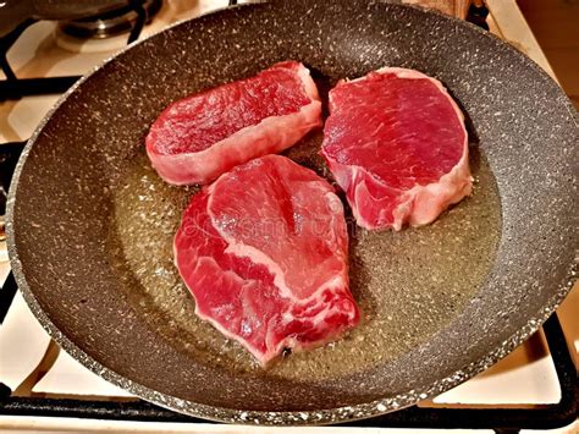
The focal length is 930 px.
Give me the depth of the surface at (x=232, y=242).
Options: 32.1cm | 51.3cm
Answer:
51.3cm
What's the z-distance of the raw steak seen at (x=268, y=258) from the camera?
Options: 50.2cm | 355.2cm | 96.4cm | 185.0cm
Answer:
50.2cm
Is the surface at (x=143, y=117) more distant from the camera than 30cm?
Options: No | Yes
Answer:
Yes
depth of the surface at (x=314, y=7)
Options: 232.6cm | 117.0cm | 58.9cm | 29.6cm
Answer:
58.9cm
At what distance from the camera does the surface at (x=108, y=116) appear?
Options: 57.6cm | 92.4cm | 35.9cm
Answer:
57.6cm
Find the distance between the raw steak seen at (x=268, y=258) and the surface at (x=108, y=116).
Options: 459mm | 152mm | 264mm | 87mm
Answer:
152mm
